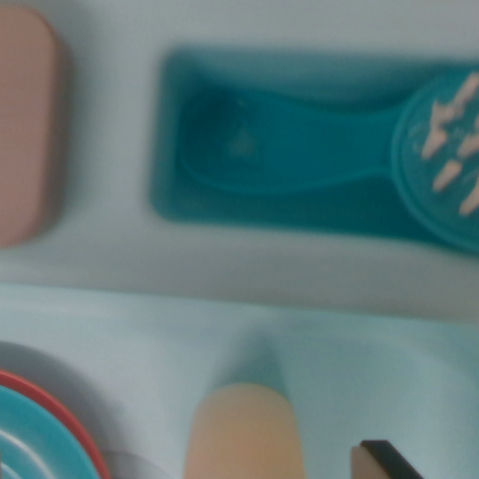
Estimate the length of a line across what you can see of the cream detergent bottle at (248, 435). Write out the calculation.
Real size ≈ 2.9 cm
Edge pixels: (190, 435), (299, 435)
Apparent size = 299 − 190 = 109 px
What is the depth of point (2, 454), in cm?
20.7
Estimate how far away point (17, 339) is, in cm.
21.7
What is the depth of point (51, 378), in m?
0.216
